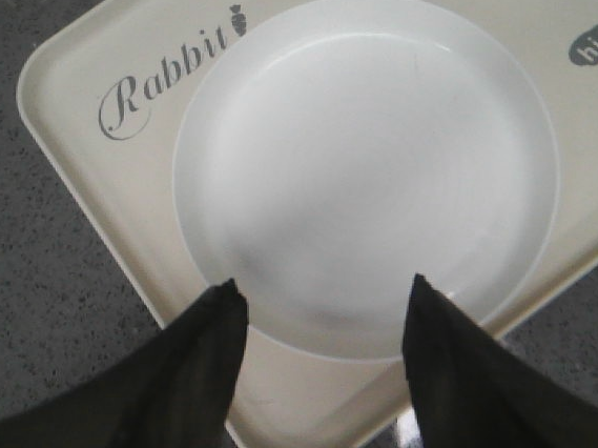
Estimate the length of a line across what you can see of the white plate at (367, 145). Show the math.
Physical size: about 18.4 cm
Edge pixels: (188, 247), (541, 102)
Apparent size = sqrt((541 - 188)^2 + (247 - 102)^2) = 382 px
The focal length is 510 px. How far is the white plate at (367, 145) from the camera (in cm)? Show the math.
Depth = focal length * physical size / apparent size = 510 * 18.4 / 382 = 24.6 cm
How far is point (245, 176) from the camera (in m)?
0.27
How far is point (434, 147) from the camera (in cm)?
26.1
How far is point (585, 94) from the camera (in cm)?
26.0
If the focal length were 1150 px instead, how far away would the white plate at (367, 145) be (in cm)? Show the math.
Depth = focal length * physical size / apparent size = 1150 * 18.4 / 382 = 55.4 cm
